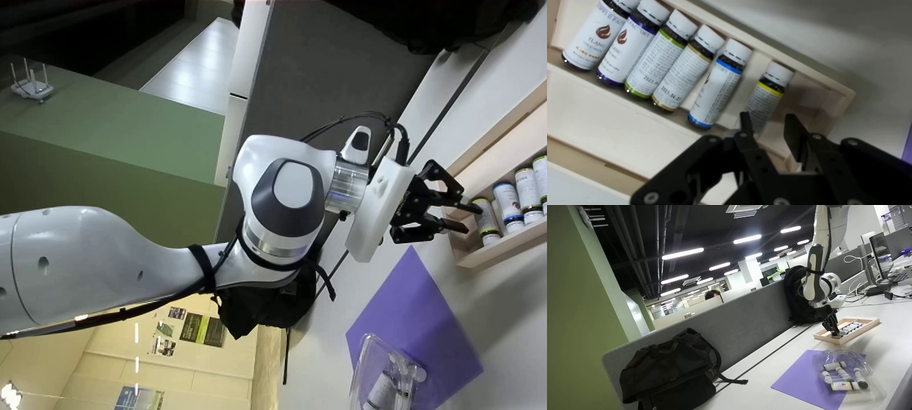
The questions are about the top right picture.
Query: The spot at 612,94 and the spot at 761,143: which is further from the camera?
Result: The spot at 761,143
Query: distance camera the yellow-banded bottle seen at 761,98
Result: ~17.2 cm
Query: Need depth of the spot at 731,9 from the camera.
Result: ~17.1 cm
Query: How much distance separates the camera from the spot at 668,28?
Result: ~15.8 cm
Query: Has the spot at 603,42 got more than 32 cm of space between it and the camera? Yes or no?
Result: No
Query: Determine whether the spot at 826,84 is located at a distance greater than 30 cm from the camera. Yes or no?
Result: No
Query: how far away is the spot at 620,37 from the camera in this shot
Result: ~15.9 cm
